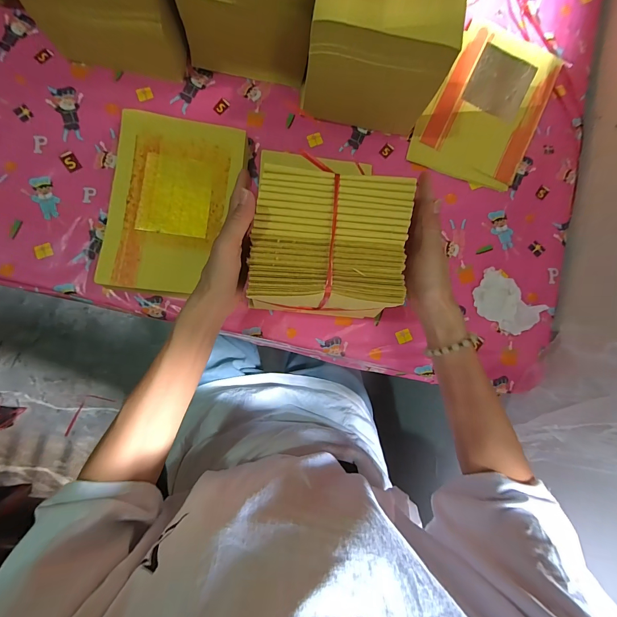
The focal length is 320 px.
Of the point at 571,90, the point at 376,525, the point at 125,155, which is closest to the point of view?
the point at 376,525

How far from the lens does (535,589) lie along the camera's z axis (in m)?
0.24

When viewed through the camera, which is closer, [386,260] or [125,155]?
[386,260]

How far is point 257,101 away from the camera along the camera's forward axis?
466 mm

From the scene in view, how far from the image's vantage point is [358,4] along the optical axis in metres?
0.33

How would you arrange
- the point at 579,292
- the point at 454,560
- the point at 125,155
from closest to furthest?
the point at 454,560
the point at 125,155
the point at 579,292

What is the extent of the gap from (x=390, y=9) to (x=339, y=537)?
48.9 cm

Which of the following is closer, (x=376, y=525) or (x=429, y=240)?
(x=376, y=525)

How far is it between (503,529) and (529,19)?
28.34 inches

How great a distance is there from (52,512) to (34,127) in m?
0.46

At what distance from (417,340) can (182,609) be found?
1.225ft

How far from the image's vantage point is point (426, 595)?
200mm

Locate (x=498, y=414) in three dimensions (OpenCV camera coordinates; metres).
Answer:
(0.206, 0.114, 0.346)

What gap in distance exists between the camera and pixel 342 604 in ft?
0.61

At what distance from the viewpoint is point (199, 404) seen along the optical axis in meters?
0.53

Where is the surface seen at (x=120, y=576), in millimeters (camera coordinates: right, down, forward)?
(-138, 197, 235)

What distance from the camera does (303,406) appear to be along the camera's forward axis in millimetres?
569

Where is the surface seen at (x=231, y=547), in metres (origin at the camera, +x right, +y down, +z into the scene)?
(-0.052, 0.161, 0.215)

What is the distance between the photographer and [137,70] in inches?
17.39

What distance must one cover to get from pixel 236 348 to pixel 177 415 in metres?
0.31

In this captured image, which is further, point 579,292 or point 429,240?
point 579,292

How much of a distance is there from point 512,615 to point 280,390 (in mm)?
407

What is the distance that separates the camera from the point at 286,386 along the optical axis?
579 millimetres
